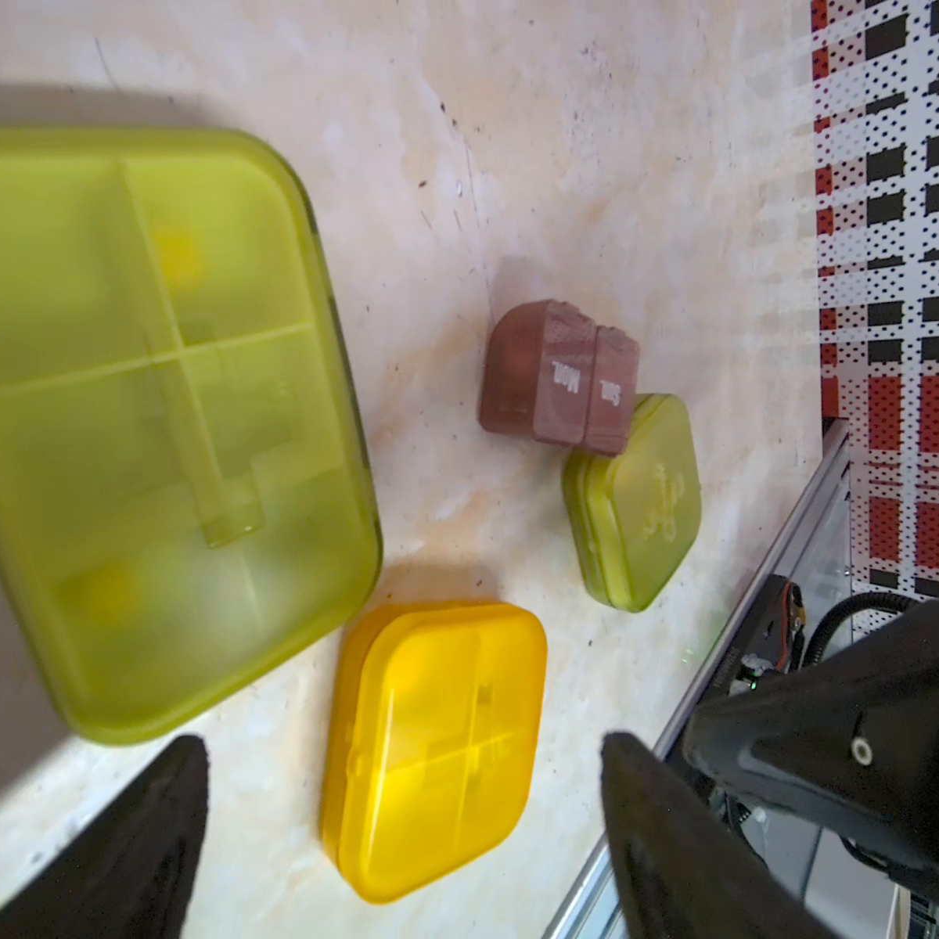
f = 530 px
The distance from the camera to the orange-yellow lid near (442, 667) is 5.7 inches.
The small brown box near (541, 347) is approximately 1.3 inches in width.
